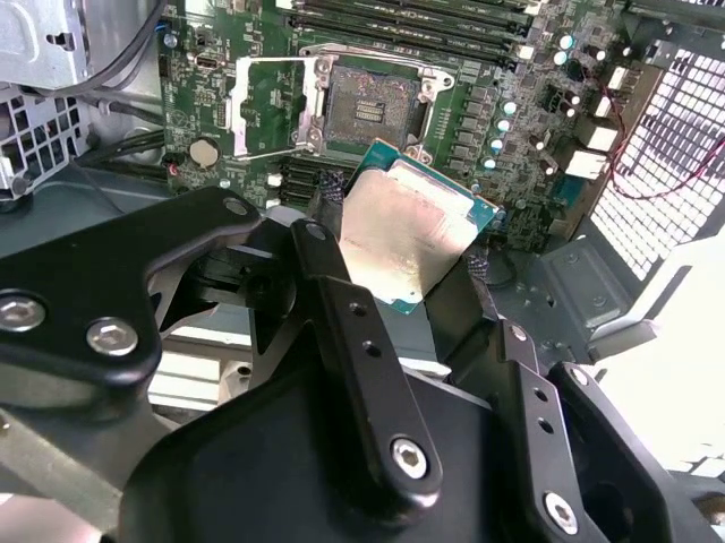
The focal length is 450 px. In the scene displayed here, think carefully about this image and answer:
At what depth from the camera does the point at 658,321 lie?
23.8 cm

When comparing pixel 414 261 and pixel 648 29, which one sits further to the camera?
pixel 648 29

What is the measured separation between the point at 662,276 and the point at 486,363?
170mm

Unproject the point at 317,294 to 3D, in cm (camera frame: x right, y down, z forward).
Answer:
(-0.8, 0.5, 8.8)

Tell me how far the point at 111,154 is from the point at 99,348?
33.3 centimetres

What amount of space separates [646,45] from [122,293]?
1.053 ft

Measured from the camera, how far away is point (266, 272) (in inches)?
4.22

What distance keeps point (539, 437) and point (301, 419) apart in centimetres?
4.2

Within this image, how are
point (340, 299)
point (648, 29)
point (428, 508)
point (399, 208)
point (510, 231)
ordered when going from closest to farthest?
point (428, 508) → point (340, 299) → point (399, 208) → point (648, 29) → point (510, 231)

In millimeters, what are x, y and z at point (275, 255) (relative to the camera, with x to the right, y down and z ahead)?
(-20, -3, 107)

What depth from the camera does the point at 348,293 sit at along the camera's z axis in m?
0.089

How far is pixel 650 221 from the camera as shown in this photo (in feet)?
0.825

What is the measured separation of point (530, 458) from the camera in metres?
0.073

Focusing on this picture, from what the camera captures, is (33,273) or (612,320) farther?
(612,320)

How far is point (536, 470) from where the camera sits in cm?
7.1

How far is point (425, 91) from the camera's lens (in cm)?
29.6

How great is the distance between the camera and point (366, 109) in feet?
1.008

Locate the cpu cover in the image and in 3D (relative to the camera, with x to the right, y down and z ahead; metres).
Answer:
(255, 106), at (-0.073, -0.113, 0.310)
